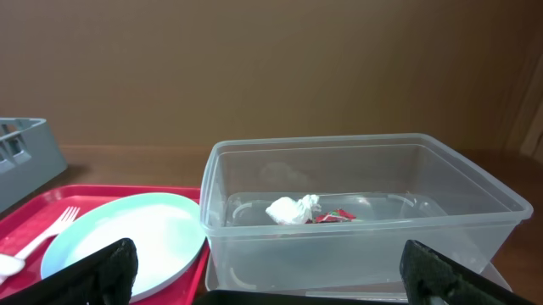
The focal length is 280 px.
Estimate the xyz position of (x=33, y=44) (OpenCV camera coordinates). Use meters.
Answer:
(-0.482, -0.219, 0.558)

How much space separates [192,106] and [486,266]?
1.809ft

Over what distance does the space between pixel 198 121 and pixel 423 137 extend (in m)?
0.440

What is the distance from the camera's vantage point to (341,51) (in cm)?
53.2

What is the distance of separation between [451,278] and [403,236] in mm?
198

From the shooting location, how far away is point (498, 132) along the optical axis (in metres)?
0.585

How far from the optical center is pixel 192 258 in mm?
305

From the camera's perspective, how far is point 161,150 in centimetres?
61.8

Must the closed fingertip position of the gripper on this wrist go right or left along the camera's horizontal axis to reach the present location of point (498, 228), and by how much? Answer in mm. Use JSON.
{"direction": "right", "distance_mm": 212}

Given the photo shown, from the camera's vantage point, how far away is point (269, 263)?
0.258 metres

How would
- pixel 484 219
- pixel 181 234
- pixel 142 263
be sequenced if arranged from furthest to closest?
pixel 181 234 > pixel 142 263 > pixel 484 219

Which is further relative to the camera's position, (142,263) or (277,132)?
(277,132)

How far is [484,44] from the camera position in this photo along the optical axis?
0.513 meters

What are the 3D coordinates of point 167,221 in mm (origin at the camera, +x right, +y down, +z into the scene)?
(-141, 98, 382)

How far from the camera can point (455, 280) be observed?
2.68 inches

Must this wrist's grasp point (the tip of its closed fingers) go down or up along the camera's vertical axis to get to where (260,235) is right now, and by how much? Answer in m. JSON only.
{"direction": "down", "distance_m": 0.036}

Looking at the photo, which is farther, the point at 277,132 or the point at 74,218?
the point at 277,132

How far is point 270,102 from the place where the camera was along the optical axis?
1.915 ft

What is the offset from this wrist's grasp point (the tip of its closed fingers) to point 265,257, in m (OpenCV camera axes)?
(-0.003, 0.064, 0.158)

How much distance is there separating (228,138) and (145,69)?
0.224 meters

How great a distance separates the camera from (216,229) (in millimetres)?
234

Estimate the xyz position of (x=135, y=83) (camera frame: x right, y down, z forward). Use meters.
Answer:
(-0.284, -0.144, 0.581)

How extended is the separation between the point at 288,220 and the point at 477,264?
208mm

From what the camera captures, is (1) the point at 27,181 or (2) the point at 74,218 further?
(1) the point at 27,181

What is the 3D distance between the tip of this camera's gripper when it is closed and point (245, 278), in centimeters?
20.3

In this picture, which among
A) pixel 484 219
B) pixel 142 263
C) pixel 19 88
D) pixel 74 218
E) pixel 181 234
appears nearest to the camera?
pixel 484 219

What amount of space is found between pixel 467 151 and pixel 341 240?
520 mm
